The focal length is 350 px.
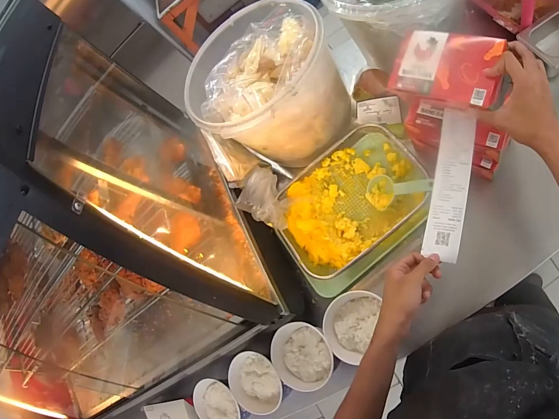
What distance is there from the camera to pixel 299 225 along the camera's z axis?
2.193ft

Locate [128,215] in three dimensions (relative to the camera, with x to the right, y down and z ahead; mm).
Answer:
(-248, 10, 532)

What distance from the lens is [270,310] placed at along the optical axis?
55.8 cm

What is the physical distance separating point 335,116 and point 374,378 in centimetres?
47.7

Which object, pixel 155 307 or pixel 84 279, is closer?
pixel 84 279

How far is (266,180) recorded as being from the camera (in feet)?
2.184

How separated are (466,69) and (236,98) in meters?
0.392

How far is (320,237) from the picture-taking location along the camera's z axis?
64.7 centimetres

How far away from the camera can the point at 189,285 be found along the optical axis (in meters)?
0.447

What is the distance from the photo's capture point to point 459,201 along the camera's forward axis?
473 millimetres

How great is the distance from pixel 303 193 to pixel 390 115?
23.6cm

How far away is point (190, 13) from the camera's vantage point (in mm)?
1413

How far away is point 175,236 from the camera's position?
598 mm

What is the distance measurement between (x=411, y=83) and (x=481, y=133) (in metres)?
0.139

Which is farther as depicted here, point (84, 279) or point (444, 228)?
point (84, 279)

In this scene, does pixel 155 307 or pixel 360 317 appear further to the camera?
pixel 155 307

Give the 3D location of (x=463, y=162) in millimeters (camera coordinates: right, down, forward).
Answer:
(280, -73, 478)

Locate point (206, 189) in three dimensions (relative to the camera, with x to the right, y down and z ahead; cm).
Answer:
(-15.0, -4.0, 69.7)

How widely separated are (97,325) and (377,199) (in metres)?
0.668

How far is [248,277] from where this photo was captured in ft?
1.978

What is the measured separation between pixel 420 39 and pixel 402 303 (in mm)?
396

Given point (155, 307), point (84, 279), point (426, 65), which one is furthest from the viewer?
point (155, 307)

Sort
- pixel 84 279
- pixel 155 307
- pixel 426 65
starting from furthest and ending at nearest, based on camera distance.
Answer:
pixel 155 307
pixel 84 279
pixel 426 65
